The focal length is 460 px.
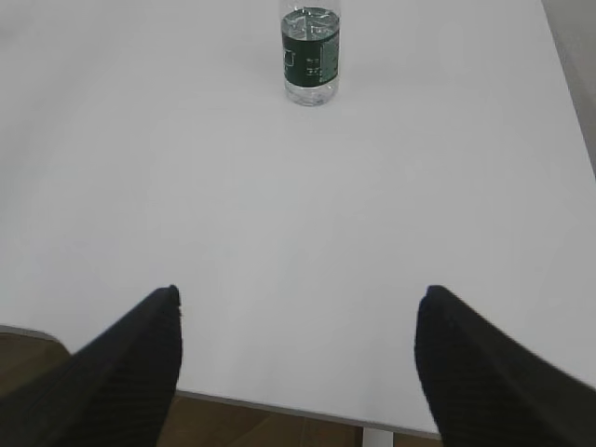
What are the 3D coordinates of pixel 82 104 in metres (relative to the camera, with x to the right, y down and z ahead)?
(-0.237, -0.111, 0.501)

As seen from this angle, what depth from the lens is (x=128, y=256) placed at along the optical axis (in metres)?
0.385

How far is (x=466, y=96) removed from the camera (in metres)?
0.501

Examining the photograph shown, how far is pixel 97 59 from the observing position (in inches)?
21.54

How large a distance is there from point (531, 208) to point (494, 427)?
36.8 cm

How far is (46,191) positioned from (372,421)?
0.348 metres

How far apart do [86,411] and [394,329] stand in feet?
0.963

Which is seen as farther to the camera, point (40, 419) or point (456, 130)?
point (456, 130)

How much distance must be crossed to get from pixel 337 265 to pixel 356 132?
15.9cm

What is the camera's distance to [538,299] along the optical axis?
35.5 centimetres

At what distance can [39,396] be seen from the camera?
0.251 ft

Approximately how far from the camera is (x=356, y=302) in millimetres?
356

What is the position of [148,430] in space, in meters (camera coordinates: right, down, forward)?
(-0.032, 0.047, 0.097)

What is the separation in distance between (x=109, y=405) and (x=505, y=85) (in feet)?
1.736

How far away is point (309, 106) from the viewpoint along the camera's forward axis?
49.5cm

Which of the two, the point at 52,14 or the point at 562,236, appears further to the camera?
the point at 52,14

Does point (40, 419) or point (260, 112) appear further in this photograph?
point (260, 112)

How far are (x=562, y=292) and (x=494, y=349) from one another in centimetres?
31.8

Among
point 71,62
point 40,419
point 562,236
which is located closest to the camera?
point 40,419

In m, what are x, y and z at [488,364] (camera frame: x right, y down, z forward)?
(0.035, 0.030, 0.086)

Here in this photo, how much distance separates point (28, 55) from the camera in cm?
55.4

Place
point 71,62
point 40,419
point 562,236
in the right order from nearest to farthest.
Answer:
point 40,419, point 562,236, point 71,62

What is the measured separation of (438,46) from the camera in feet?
1.823
